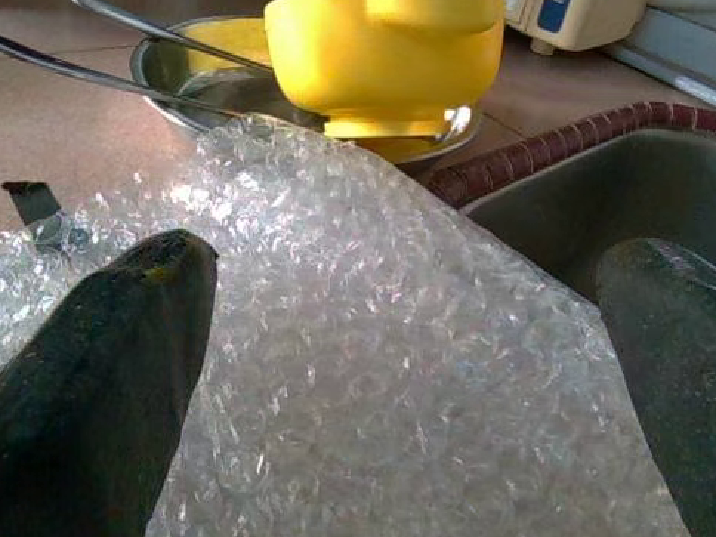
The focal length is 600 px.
Is it the case that the spot at pixel <354, 406> lies farther from the camera than the shallow steel dish near <194, 77>?
No.

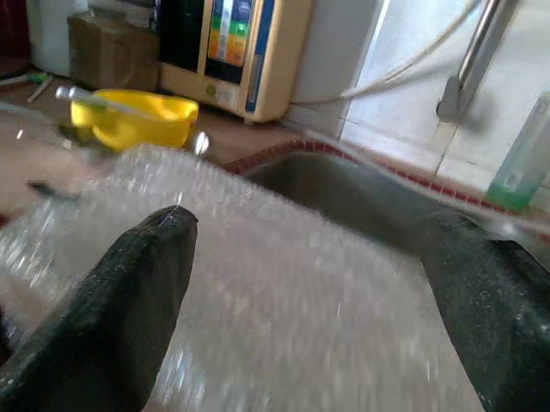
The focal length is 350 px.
Is it the case that the bubble wrap near <284, 282> lies farther from the camera than the spot at pixel <227, 207>?
No.

